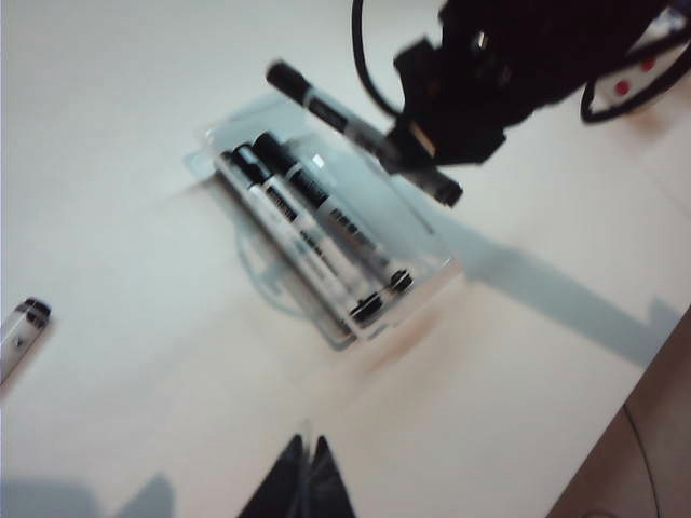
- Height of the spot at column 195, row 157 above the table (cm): 0.0
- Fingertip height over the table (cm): 17.8
